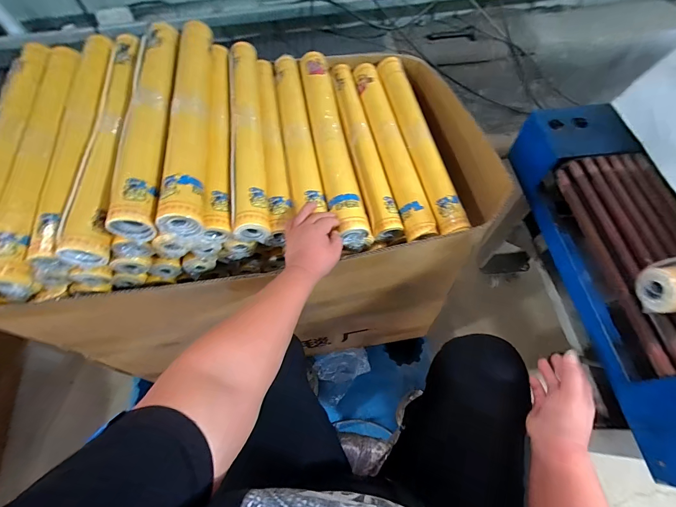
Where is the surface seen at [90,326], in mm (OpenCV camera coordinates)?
(-558, 165, 707)

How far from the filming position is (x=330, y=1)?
1.147 m

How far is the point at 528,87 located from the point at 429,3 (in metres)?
0.604

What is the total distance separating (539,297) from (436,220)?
2.408 ft

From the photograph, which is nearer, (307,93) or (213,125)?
(213,125)

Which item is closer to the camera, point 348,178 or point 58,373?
point 348,178

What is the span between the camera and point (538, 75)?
1387mm

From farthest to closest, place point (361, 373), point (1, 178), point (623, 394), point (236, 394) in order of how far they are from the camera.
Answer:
point (361, 373)
point (1, 178)
point (623, 394)
point (236, 394)

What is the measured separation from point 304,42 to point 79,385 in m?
1.587

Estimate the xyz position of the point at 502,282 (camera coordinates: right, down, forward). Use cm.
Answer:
(62.1, 11.0, 118.2)

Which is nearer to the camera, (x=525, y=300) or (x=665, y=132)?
(x=665, y=132)

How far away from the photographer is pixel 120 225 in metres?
0.470

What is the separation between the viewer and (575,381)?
15.68 inches

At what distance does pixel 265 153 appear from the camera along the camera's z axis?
24.80 inches

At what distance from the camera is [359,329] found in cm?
87.8

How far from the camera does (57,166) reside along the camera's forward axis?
21.35 inches

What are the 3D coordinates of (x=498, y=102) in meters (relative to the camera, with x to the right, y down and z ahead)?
(0.717, -0.672, 1.396)

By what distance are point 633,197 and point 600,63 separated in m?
1.166

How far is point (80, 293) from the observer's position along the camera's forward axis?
574mm

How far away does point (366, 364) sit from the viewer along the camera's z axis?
100.4 cm

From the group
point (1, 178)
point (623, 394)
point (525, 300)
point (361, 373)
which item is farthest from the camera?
point (525, 300)

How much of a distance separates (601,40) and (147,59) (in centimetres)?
163.1

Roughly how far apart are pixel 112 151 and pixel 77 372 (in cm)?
98.9
